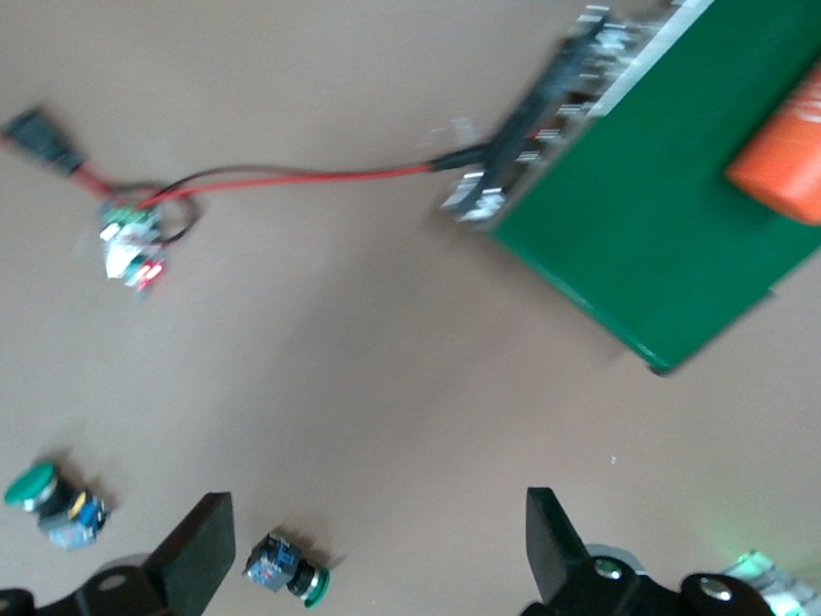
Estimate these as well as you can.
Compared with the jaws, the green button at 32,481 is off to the left.
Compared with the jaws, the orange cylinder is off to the right.
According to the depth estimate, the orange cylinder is 9.1 inches from the camera.
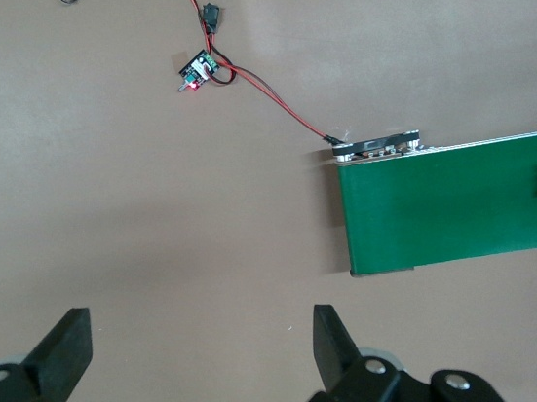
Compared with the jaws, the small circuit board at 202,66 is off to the left.
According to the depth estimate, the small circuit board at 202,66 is 21.1 inches from the camera.
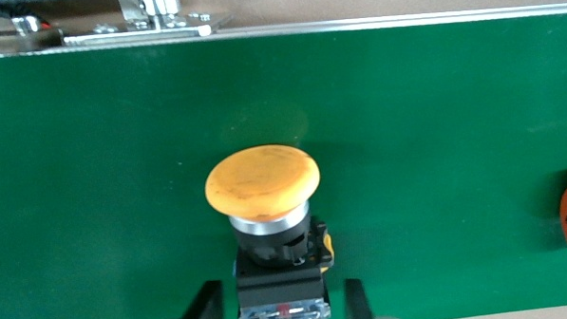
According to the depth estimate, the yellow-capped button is 4.9 inches from the camera.
